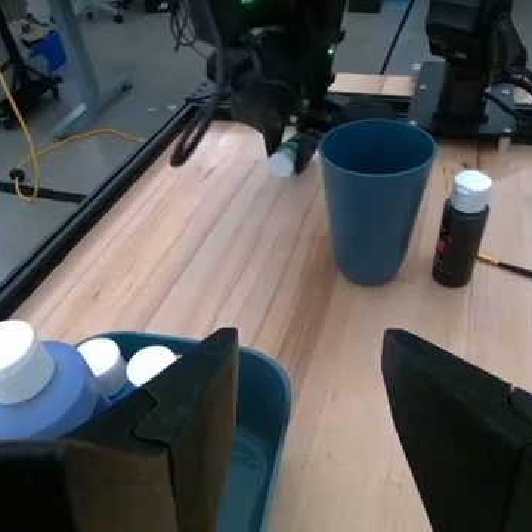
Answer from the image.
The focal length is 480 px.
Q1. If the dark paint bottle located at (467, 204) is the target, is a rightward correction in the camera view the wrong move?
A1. No.

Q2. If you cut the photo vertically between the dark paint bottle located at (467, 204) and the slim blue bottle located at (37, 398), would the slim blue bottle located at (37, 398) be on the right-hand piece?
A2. No.

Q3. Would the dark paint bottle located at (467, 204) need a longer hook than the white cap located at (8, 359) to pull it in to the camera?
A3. Yes.

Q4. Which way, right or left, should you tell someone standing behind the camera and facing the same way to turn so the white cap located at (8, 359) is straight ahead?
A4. Left.

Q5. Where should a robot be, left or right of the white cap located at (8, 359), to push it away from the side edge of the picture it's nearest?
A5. Left.

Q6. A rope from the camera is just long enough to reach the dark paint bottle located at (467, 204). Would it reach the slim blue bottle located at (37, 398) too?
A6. Yes.

